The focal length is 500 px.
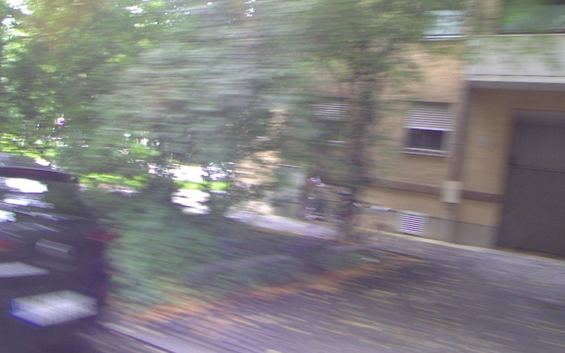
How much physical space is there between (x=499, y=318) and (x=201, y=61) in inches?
181

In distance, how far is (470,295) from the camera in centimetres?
747

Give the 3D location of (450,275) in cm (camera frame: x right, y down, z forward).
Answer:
(272, 157, 873)

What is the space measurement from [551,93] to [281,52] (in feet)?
32.5

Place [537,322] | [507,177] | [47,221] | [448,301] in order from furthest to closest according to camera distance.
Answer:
1. [507,177]
2. [448,301]
3. [537,322]
4. [47,221]

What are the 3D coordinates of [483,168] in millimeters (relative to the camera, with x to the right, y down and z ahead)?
(4664, -192, 12660)

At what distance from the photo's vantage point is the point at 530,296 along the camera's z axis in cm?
789

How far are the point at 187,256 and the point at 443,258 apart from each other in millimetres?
5920

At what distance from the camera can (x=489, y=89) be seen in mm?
12680

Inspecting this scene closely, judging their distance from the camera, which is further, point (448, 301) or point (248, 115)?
point (448, 301)

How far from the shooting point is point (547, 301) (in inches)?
301

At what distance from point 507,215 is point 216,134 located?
42.3 ft

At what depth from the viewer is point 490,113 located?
12648mm

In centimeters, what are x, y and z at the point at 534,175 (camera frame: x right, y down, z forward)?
(696, -3, 1525)

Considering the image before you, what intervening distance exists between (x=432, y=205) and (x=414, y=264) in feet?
13.5

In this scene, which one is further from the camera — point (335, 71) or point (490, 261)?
point (490, 261)

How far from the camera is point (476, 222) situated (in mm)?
12702

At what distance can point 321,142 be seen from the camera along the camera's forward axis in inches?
305

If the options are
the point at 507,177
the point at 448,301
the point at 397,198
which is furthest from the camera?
the point at 507,177

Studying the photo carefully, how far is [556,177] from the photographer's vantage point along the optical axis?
15046 millimetres

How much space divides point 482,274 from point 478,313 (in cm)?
268

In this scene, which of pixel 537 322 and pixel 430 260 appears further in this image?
pixel 430 260

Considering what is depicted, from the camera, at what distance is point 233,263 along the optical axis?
618cm
